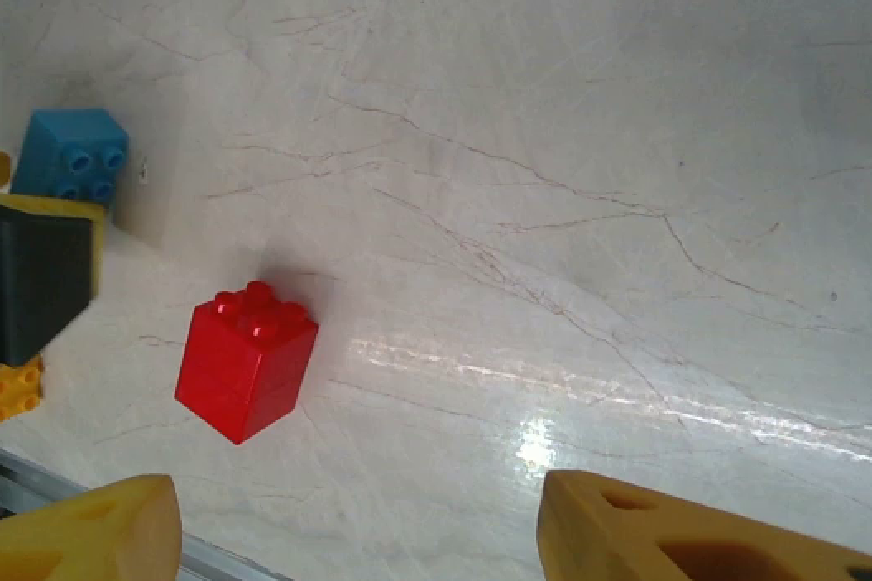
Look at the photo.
If I drag the blue lego at (x=73, y=154) straight away from the red lego at (x=249, y=345), which way does it move in the image, left or right?
[A] right
[B] left
Answer: B
Suppose the robot is aiming for the red lego at (x=249, y=345) but is positioned above the blue lego at (x=73, y=154) by mistake. To fix this, should it move right or left?
[A] right
[B] left
Answer: A
